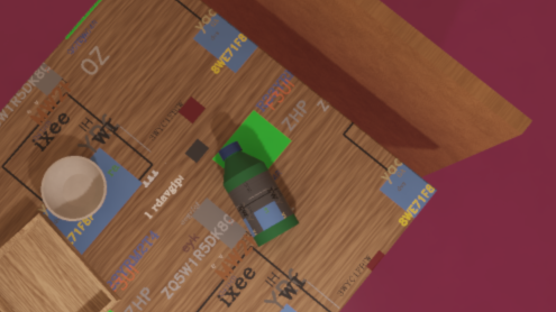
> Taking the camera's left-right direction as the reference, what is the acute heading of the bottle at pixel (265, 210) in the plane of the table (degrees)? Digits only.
60
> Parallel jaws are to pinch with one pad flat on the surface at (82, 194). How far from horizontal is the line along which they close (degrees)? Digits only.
90
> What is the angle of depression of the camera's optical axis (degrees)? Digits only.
82
